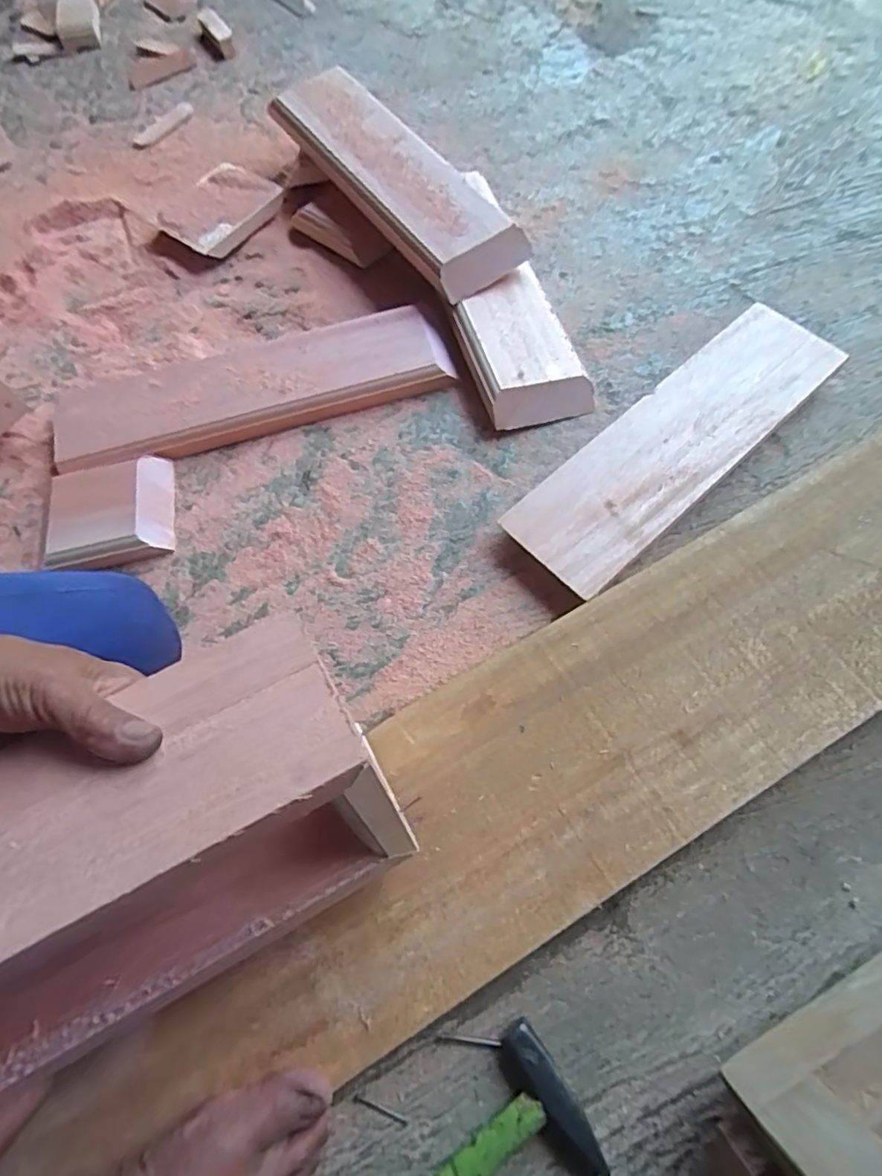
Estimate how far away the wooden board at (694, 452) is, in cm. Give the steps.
Endpoints: (539, 563), (797, 324)
Real size ≈ 34.5 cm
Size in the image = √((797 - 539)² + (563 - 324)²) = 352 px
Focal length ≈ 600 px
Distance from the camera = focal length · real size / size in the image = 600 · 34.5 / 352 = 58.8 cm
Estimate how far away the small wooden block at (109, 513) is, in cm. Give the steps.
Endpoints: (47, 513), (175, 513)
Real size ≈ 12.6 cm
Size in the image = 175 - 47 = 128 px
Distance from the camera = focal length · real size / size in the image = 600 · 12.6 / 128 = 59.1 cm
